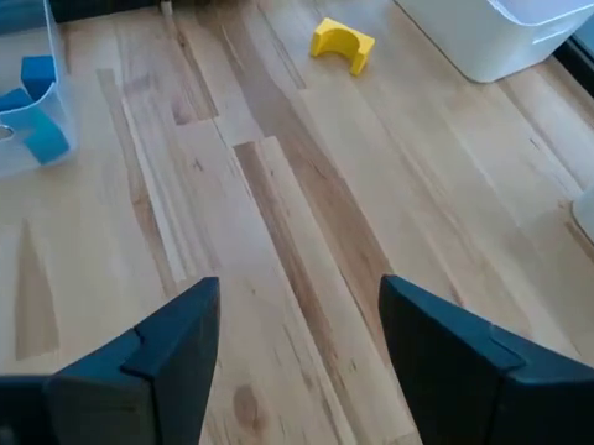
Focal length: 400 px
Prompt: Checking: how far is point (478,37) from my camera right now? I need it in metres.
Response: I'd say 0.431 m.

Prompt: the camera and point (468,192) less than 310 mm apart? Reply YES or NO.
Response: NO

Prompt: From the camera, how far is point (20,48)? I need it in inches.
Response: That's 15.9 in.

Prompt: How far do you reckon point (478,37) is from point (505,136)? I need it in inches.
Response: Approximately 4.2 in.

